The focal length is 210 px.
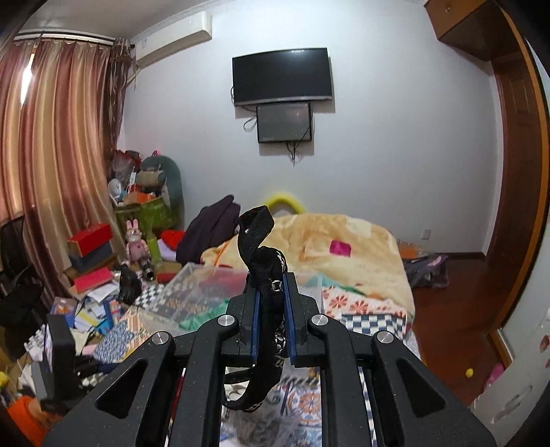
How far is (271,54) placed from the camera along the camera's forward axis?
118.4cm

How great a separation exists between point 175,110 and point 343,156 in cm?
149.1

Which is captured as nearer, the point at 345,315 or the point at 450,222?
the point at 345,315

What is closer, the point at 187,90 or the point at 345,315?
the point at 345,315

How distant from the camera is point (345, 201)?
155.2cm

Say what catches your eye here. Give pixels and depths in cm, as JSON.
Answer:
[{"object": "beige blanket", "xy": [329, 248], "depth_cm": 78.3}, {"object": "bin", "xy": [220, 295], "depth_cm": 40.3}]

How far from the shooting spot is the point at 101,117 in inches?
54.03

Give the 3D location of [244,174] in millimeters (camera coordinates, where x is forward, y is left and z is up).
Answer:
(1659, 190, 426)

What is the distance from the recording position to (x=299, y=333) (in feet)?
0.232

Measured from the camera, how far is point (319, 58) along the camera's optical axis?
112.6cm

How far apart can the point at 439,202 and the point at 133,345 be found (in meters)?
2.025

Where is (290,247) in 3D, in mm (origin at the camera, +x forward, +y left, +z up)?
(835, -86, -75)

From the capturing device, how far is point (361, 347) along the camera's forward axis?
0.065 m

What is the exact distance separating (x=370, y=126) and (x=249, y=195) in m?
1.106

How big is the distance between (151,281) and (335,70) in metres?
1.804

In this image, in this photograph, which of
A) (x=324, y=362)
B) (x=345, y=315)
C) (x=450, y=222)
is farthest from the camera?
(x=450, y=222)

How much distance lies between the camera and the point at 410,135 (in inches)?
48.41

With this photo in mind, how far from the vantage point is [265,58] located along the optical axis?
1.206 metres
